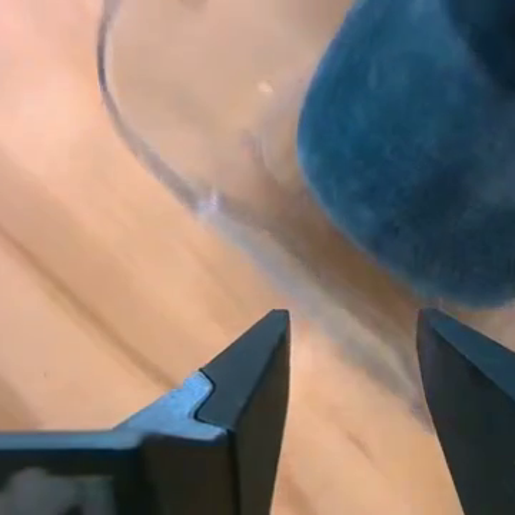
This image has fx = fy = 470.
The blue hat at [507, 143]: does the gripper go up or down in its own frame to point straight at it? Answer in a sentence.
To aim directly at the blue hat at [507, 143], the end effector must shift, in its own frame, up.
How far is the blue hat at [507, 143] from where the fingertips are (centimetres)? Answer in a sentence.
The blue hat at [507, 143] lies roughly 8.6 cm from the fingertips.
